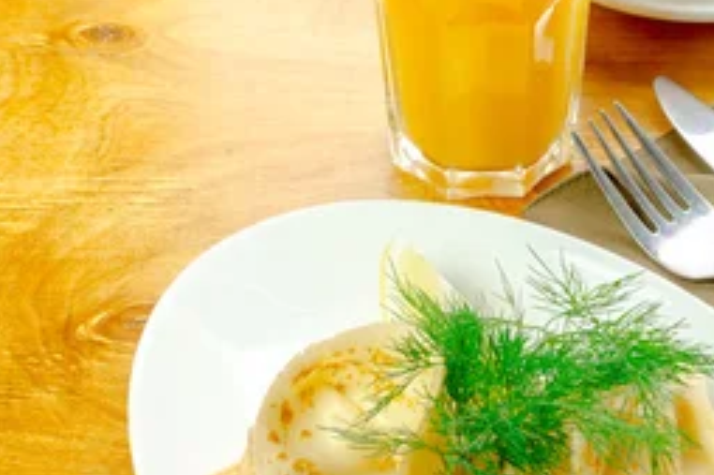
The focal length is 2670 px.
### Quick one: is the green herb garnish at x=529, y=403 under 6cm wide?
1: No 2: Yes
1

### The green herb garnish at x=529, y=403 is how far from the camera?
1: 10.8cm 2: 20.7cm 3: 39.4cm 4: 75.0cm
4

